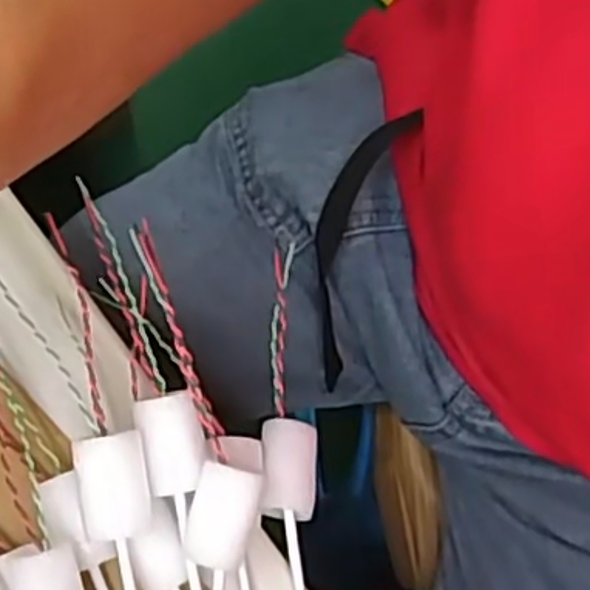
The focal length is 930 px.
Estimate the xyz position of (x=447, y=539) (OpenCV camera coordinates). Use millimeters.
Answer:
(89, 144, 564)

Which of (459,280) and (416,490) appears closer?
(459,280)

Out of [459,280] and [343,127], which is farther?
[343,127]

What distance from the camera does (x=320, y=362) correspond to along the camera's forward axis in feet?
1.85

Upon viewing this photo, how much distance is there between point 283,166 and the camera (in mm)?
508

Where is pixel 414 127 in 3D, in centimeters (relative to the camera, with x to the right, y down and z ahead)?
(6.0, -8.5, 48.3)

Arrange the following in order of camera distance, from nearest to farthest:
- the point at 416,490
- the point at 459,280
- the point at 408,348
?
the point at 459,280, the point at 408,348, the point at 416,490

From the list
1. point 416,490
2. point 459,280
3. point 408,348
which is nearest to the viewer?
point 459,280

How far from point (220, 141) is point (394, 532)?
0.984 ft

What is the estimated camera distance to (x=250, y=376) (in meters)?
0.55

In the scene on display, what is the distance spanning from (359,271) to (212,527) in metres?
0.23

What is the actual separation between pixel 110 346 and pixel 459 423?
228mm

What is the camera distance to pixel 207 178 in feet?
1.70

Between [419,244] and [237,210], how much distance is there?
103mm

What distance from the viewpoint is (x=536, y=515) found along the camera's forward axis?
1.693ft

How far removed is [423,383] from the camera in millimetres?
512

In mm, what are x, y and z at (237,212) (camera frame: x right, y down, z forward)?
(-32, -46, 513)

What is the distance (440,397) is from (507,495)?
0.07m

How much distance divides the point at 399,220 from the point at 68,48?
299 millimetres

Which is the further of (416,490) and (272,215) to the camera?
(416,490)

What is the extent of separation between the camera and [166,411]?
1.012ft

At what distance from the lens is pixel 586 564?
49.6 cm

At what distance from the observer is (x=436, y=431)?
1.694ft
